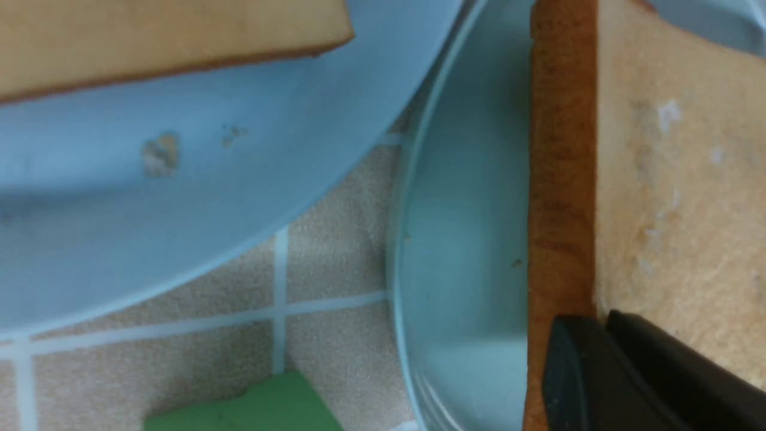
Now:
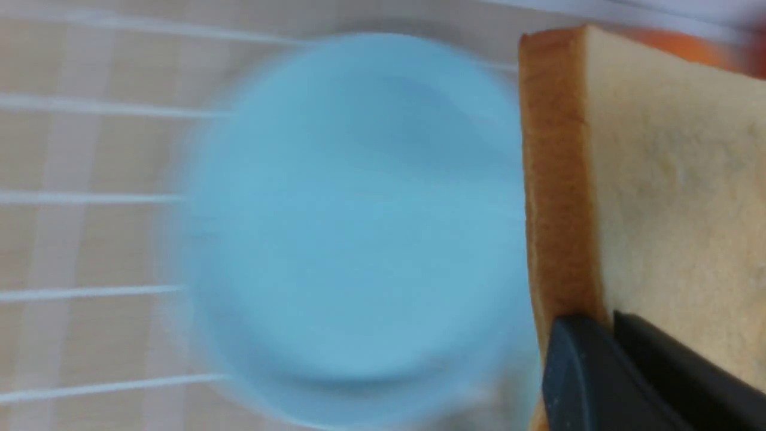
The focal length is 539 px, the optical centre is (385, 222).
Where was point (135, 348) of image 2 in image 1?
out of view
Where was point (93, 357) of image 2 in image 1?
out of view
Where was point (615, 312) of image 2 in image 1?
on the gripper
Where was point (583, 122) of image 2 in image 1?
moved
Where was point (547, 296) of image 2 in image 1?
on the gripper
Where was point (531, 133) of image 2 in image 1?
moved
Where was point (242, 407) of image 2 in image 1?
out of view
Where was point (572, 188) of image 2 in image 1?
moved
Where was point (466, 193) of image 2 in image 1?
out of view
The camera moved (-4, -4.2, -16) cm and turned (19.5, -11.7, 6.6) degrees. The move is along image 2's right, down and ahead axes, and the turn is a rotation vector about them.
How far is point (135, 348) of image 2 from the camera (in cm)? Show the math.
Match in image 1: out of view, so can't triangulate
Estimated depth ≈ 23.0 cm
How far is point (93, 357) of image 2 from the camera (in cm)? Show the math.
Match in image 1: out of view, so can't triangulate
Estimated depth ≈ 22.5 cm
